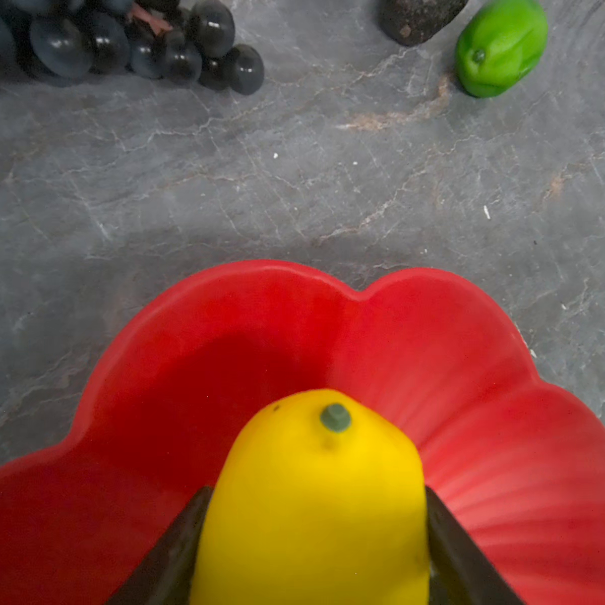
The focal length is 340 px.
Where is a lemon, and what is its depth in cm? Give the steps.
Position in the image: (321, 461)
Opposite edges: (212, 496), (425, 496)
Size in pixels = 425 − 212 = 213 px
True size ≈ 4.8 cm
Depth = focal length × true size / size in pixels = 340 × 4.8 / 213 = 7.7 cm
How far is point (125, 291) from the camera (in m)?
0.14
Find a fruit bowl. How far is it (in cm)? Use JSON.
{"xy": [498, 362], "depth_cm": 14.1}
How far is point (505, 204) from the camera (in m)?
0.23
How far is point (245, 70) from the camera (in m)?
0.15
